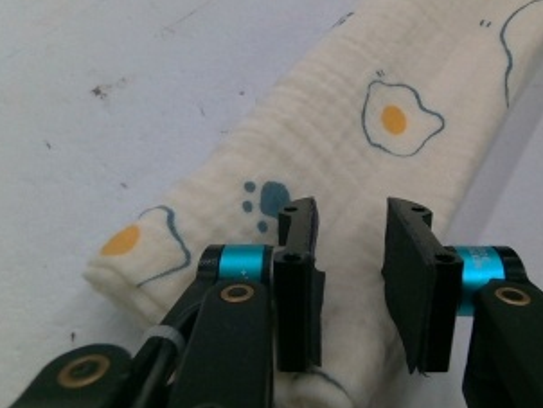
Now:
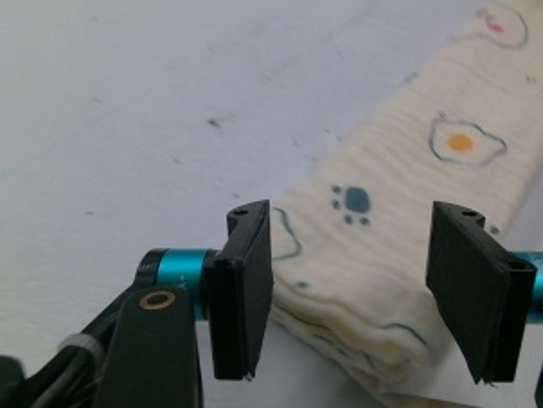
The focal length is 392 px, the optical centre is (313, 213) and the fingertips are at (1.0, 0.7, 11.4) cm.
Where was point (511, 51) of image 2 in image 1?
out of view
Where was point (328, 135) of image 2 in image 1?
[243, 99]
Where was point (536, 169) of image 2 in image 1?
[487, 138]
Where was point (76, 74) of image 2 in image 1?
out of view
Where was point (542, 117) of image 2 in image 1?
[493, 74]
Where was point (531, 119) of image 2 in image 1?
[479, 79]
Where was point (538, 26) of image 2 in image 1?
out of view
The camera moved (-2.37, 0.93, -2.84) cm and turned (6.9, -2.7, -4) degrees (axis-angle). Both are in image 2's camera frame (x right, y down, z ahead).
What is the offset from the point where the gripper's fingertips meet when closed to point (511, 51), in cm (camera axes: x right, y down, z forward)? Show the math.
In image 1: out of view, so can't triangulate
Estimated depth ≈ 20.5 cm
Right of the camera ≈ 10.5 cm
Down from the camera ≈ -8.6 cm
From the fingertips = (right, down, depth) − fingertips = (10.5, -8.6, 20.5) − (1.0, 0.7, 11.4) = (9.5, -9.3, 9.1) cm
Would closing now pinch that exact spot? no
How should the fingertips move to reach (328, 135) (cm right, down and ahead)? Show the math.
In image 1: (243, 99)
Lens distortion: small
Without the rotation = (243, 99) rotated by (-6.9, 2.7, 4) degrees = (270, 145)
Parallax in x = 270 − 328 = -58 px
Pixels from centre = 270 − 313 = -43 px
Depth = (focal length × move right − pixels from centre × move ahead) ÷ parallax = (392 × (-2.37) − (-43) × (-2.84)) ÷ (-58) = (-929.04 − 122.12) ÷ (-58) = -1051.16 ÷ (-58) = 18.1 cm
Right of the camera = (x − centre x) × depth ÷ focal length = (328 − 313) × 18.1 ÷ 392 = 0.7 cm
Down from the camera = (y − centre y) × depth ÷ focal length = (135 − 213) × 18.1 ÷ 392 = -3.6 cm
From the fingertips = (right, down, depth) − fingertips = (0.7, -3.6, 18.1) − (1.0, 0.7, 11.4) = (-0.3, -4.3, 6.7) cm
Would closing now pinch that exact spot? no
